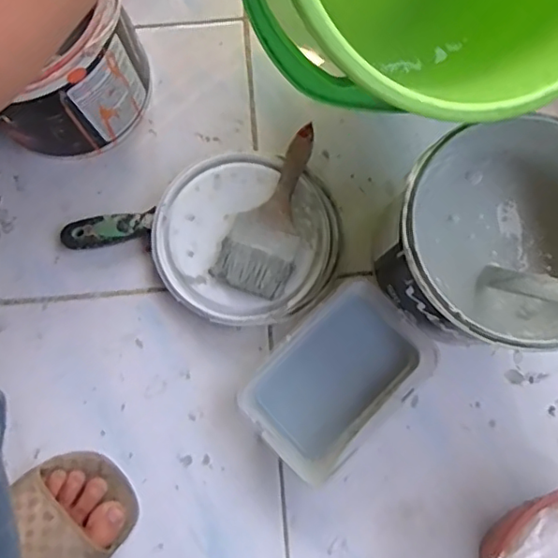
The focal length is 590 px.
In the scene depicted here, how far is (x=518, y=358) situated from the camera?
608 millimetres

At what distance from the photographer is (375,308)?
56.3 centimetres

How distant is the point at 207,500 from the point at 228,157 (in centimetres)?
33.9

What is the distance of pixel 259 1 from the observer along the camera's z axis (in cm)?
38.5

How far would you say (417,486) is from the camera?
593 mm

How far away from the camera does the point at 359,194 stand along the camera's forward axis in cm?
62.3

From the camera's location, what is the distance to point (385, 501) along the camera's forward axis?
1.949 ft

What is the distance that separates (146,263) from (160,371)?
111 mm

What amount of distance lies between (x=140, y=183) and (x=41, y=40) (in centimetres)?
36.7

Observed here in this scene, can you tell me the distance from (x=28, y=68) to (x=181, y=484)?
443 millimetres

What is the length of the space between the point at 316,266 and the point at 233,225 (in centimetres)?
9.4

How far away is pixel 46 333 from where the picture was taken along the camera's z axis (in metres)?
0.605

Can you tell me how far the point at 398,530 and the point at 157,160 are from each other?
1.454 ft

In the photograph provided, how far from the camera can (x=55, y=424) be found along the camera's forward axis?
23.57 inches

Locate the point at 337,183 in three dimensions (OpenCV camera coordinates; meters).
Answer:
(0.063, -0.105, 0.625)

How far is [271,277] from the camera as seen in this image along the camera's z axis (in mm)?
569

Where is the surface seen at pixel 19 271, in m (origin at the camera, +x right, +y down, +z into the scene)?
(-0.272, -0.010, 0.613)

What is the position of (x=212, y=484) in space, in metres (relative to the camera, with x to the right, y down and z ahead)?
(-0.064, 0.196, 0.592)
